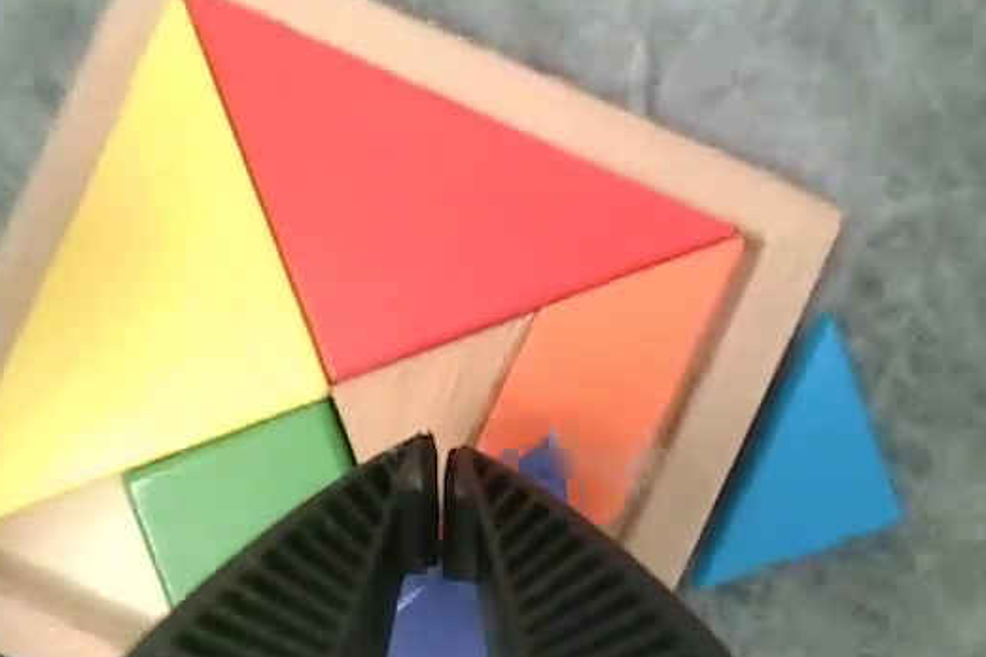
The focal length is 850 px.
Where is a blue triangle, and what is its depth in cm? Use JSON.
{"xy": [801, 451], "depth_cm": 13.7}
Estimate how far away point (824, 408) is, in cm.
13.7
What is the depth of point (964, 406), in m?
0.144
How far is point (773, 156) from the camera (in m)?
0.145
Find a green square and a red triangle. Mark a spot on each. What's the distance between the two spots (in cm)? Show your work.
Green square: at (245, 508), depth: about 13.5 cm
Red triangle: at (434, 195), depth: about 13.5 cm
Offset across the image: about 5.8 cm
Depth offset = 13.5 - 13.5 = 0.0 cm
Total distance = sqrt(offset across the image^2 + depth offset^2) = sqrt(5.8^2 + 0.0^2) = 5.8 cm
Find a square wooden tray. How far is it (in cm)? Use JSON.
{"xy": [792, 279], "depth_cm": 13.6}
